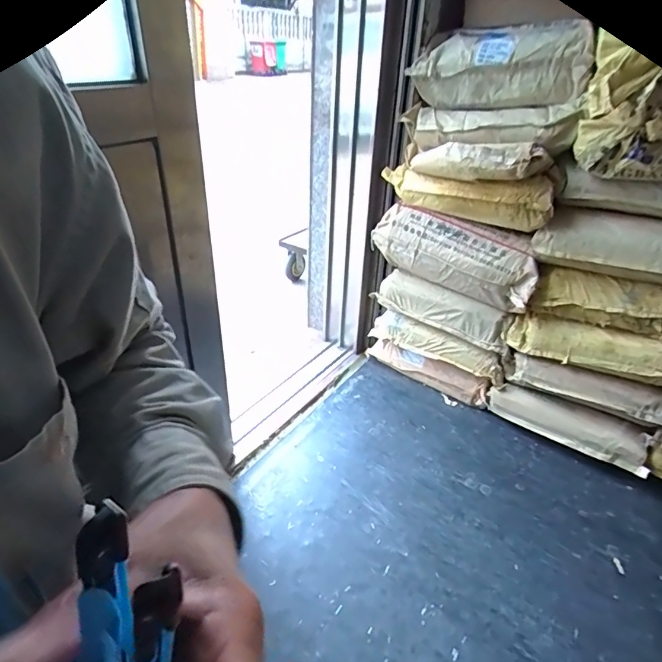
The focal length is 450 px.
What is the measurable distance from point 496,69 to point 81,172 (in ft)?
3.55

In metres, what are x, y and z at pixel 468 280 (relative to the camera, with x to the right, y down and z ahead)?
(0.368, -0.136, 1.219)

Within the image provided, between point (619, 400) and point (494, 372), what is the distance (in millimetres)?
311

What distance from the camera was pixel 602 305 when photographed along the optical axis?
111.4 cm

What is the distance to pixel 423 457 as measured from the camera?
4.062 feet

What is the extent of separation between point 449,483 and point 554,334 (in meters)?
0.48

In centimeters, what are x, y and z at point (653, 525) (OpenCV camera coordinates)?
(77.0, 46.6, 108.6)

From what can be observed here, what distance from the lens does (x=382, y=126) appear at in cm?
122.2

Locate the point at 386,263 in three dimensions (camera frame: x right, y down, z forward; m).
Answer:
(0.169, -0.207, 1.385)

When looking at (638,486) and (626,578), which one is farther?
(638,486)

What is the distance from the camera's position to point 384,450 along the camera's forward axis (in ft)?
4.13

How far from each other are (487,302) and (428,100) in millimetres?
553

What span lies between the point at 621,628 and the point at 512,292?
74.5cm

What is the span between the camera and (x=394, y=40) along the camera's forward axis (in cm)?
108.8

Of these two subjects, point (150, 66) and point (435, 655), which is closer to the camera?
point (150, 66)

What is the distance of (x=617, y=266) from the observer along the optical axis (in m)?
1.05

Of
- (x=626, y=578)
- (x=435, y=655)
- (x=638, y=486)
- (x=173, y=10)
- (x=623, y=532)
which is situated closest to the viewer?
(x=173, y=10)

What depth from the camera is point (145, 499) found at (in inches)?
8.51

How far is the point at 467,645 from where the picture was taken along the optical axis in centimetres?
86.5

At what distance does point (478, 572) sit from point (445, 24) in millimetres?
1255

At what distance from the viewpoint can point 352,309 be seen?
60.65 inches

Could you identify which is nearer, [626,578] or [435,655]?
[435,655]

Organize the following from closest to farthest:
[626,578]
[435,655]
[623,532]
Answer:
[435,655] → [626,578] → [623,532]
